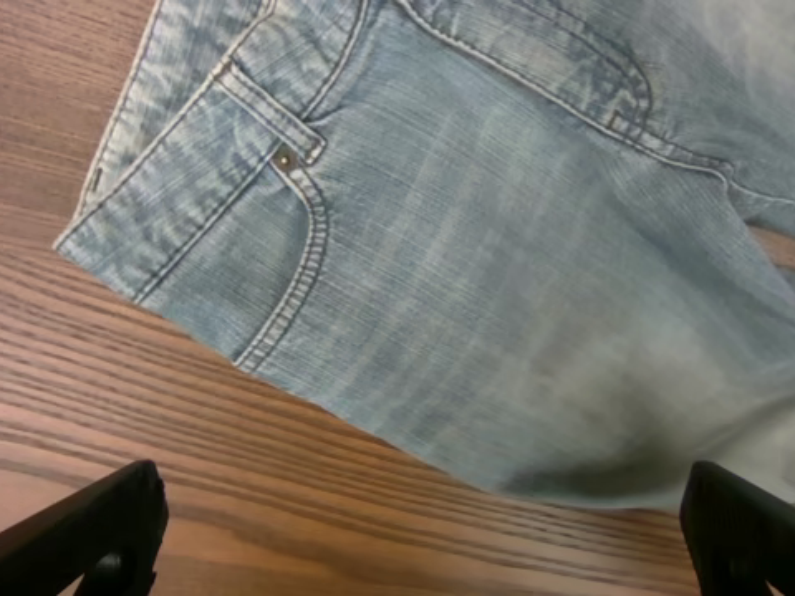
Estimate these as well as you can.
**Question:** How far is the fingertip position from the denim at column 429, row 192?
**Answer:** It measures 193 millimeters.

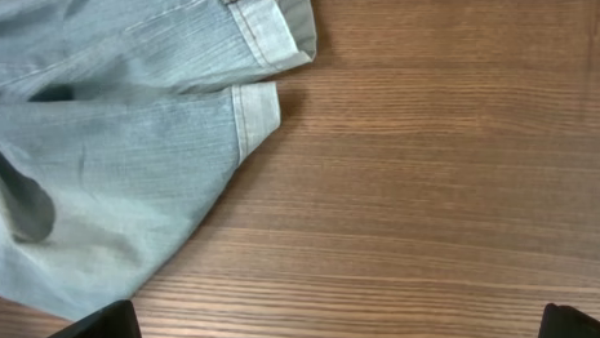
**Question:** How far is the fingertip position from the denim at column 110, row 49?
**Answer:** It measures 341 millimeters.

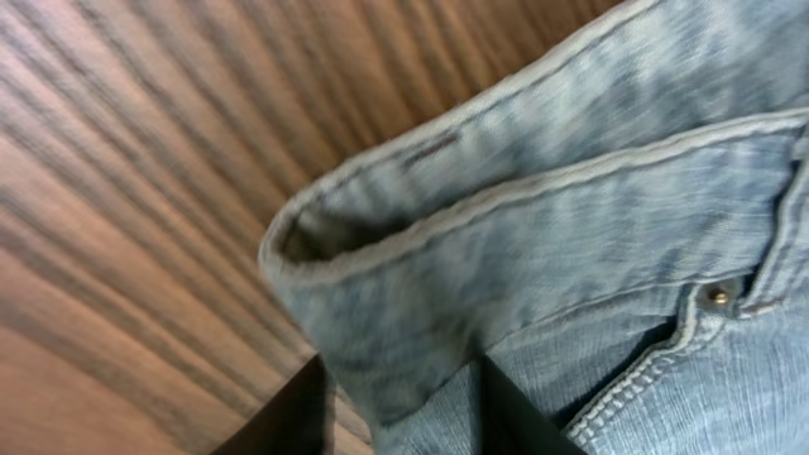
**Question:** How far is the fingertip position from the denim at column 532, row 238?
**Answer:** It measures 43 millimeters.

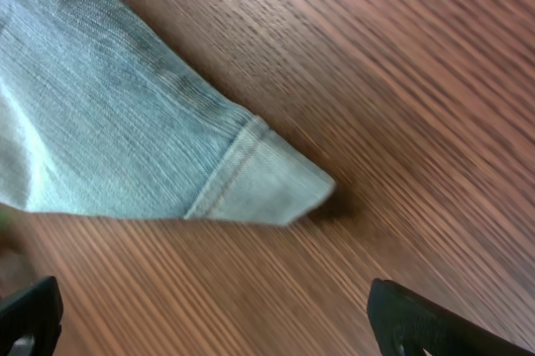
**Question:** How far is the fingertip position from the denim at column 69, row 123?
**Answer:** It measures 129 millimeters.

